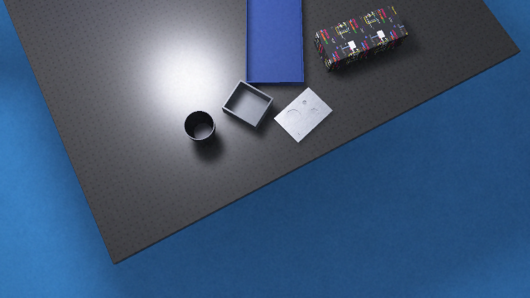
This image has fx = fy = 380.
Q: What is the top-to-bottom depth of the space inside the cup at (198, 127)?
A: 7 centimetres.
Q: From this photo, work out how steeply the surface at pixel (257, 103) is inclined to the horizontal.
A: 0 degrees.
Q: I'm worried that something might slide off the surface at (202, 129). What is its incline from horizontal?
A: 0 degrees.
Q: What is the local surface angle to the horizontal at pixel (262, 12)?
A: 0 degrees.
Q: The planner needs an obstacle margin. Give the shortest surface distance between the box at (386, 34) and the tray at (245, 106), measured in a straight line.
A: 18 centimetres.
